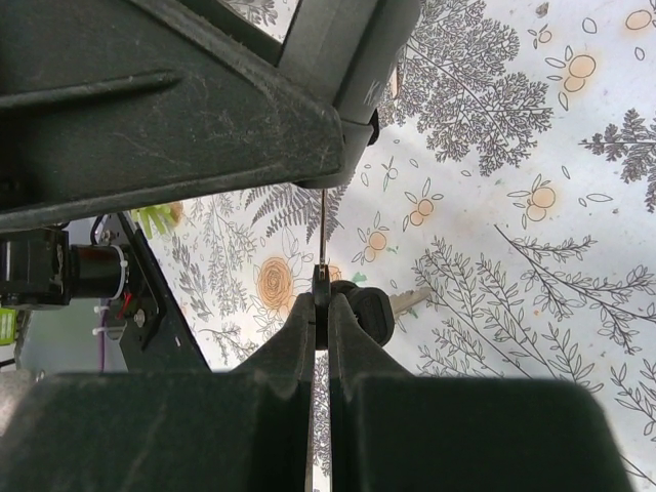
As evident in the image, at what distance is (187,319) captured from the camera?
1.273 feet

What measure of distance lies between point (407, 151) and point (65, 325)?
653mm

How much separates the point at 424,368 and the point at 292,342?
144 mm

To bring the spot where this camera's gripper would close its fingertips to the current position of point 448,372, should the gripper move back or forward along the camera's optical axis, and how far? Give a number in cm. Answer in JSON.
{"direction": "forward", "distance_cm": 6.2}

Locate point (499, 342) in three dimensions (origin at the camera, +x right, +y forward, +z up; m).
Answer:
(0.083, 0.195, -0.045)

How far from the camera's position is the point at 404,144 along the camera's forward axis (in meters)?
0.239

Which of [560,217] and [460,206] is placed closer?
[560,217]

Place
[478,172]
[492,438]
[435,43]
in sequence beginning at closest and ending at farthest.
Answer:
[492,438]
[478,172]
[435,43]

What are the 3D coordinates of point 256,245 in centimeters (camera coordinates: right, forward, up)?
(-5.8, 32.6, 0.4)

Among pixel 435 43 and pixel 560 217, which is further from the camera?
pixel 435 43

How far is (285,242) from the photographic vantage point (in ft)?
0.994

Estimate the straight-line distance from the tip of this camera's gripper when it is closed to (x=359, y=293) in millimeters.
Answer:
27

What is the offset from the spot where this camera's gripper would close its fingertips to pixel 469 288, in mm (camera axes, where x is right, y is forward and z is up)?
(74, 57, 0)

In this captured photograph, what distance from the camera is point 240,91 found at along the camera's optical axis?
3.05 inches

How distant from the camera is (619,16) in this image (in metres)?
0.171

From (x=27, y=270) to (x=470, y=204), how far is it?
15.67 inches

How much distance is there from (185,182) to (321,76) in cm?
3.5

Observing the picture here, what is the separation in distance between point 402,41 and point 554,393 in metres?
0.084

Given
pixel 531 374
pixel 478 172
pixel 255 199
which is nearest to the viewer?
pixel 531 374

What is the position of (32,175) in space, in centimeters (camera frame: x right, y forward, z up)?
(-6.5, 8.7, 1.6)

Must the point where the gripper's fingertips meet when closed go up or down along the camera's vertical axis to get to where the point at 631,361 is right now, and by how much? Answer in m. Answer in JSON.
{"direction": "down", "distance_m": 0.025}

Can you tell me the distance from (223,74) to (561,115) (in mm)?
168

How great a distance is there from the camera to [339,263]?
0.266m

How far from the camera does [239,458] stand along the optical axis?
3.2cm

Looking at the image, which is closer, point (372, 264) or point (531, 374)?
point (531, 374)

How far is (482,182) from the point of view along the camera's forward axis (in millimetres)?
206

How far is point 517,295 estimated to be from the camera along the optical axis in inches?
7.51
